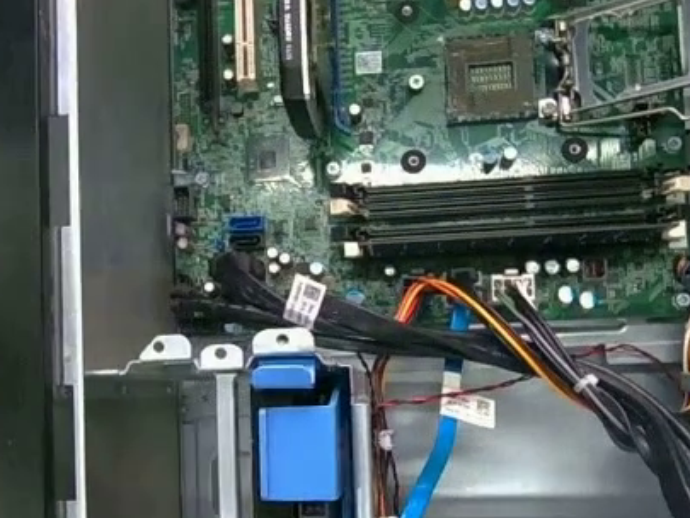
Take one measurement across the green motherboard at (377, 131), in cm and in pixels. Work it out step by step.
Real span ≈ 24.4 cm
Opposite edges: (174, 131), (685, 131)
Span in the image = 685 − 174 = 511 px
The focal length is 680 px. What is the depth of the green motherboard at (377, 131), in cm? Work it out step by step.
Depth = focal length × real span / span in the image = 680 × 24.4 / 511 = 32.5 cm
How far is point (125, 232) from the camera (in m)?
0.267
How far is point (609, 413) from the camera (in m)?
0.253
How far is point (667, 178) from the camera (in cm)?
29.6
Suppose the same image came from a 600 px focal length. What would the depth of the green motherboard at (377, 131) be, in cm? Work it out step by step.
Depth = focal length × real span / span in the image = 600 × 24.4 / 511 = 28.6 cm
